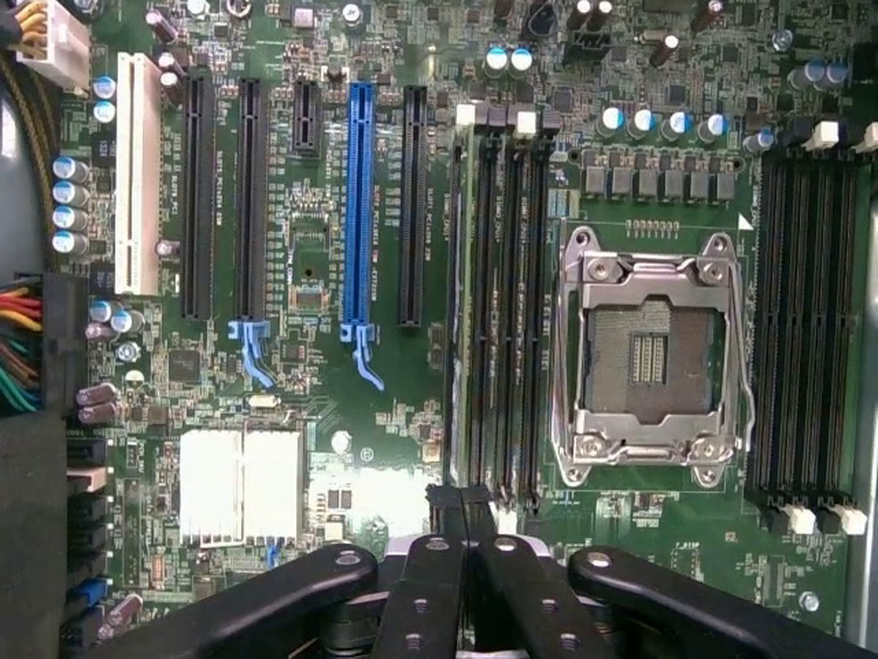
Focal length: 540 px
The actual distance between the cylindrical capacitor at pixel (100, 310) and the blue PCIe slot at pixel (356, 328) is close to 0.096 m.
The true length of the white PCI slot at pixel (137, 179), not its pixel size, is 0.086 m.
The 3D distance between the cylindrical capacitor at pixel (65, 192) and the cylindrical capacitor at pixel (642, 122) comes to 0.218 m.
